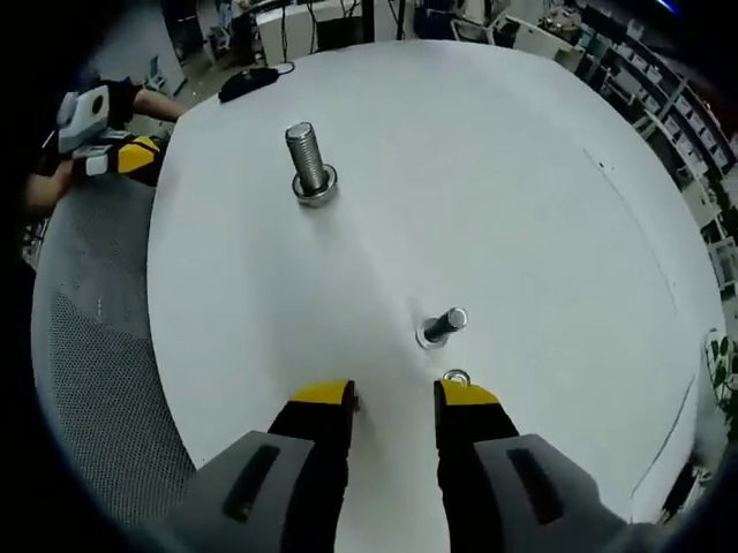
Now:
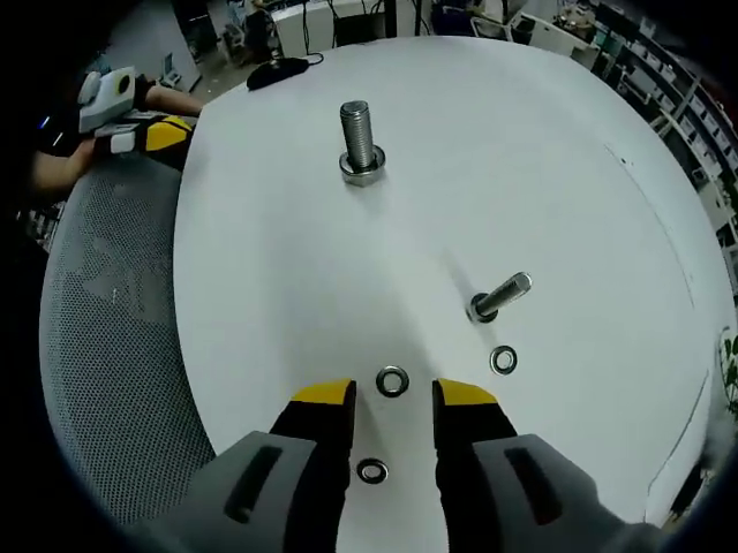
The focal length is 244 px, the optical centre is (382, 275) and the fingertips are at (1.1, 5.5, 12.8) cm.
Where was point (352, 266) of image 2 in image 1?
[305, 289]
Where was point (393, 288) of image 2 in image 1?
[345, 312]
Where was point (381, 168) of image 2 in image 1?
[334, 188]
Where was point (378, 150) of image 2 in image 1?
[331, 169]
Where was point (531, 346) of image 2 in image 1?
[490, 362]
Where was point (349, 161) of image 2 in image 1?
[301, 183]
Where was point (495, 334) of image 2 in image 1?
[447, 358]
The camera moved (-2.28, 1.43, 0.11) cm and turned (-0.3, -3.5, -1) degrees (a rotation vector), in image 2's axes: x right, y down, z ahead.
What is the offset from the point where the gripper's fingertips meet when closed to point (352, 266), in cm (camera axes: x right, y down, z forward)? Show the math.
In image 1: (305, 289)
Lens distortion: too large to triangulate
Depth by eye: about 15.9 cm
Right of the camera = (x - centre x) * depth / focal length = (352 - 382) * 15.9 / 244 = -2.0 cm
Down from the camera = (y - centre y) * depth / focal length = (266 - 275) * 15.9 / 244 = -0.6 cm
From the fingertips = (right, down, depth) - fingertips = (-2.0, -0.6, 15.9) - (1.1, 5.5, 12.8) = (-3.1, -6.1, 3.1) cm
Between the fingers? no
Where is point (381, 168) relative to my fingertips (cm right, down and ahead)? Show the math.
In image 1: (334, 188)
Lens distortion: too large to triangulate
Depth by eye: about 17.0 cm
Right of the camera: about -0.1 cm
Down from the camera: about -8.0 cm
From the fingertips = (right, down, depth) - fingertips = (-0.1, -8.0, 17.0) - (1.1, 5.5, 12.8) = (-1.2, -13.5, 4.2) cm
Between the fingers? no
